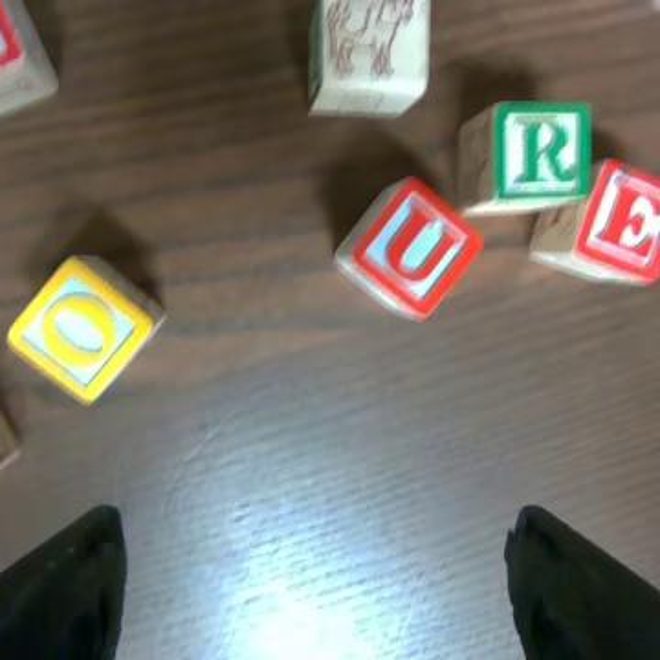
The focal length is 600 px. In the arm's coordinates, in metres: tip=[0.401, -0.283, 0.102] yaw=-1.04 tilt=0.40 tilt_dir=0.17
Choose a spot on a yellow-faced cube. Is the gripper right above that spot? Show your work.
Yellow-faced cube: pixel (85, 327)
Where the gripper would land: (262, 402)
Error right in the picture ~ -0.051 m
Error up in the picture ~ 0.028 m
Picture right, in the arm's axes = (cos(yaw), sin(yaw)) = (cos(-1.04), sin(-1.04)) = (0.506, -0.862)
Picture up, in the arm's axes = (-sin(yaw), cos(yaw)) = (0.862, 0.506)
Move = error right * picture right + error up * picture up = -0.051 * (0.506, -0.862) + 0.028 * (0.862, 0.506) = (-0.002, 0.058) m
New position = tip + move = (0.401, -0.283) + (-0.002, 0.058) = (0.399, -0.225) m
Length of the move = sqrt((-0.002)**2 + 0.058**2) = 0.058 m
Lined up (within 0.02 m)? 0.058 >= 0.02, so no
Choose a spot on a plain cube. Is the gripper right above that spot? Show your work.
Plain cube: pixel (371, 33)
Where the gripper would land: (262, 402)
Error right in the picture ~ 0.027 m
Error up in the picture ~ 0.109 m
Picture right, in the arm's axes = (cos(yaw), sin(yaw)) = (cos(-1.04), sin(-1.04)) = (0.506, -0.862)
Picture up, in the arm's axes = (-sin(yaw), cos(yaw)) = (0.862, 0.506)
Move = error right * picture right + error up * picture up = 0.027 * (0.506, -0.862) + 0.109 * (0.862, 0.506) = (0.108, 0.032) m
New position = tip + move = (0.401, -0.283) + (0.108, 0.032) = (0.509, -0.251) m
Length of the move = sqrt(0.108**2 + 0.032**2) = 0.113 m
Lined up (within 0.02 m)? 0.113 >= 0.02, so no
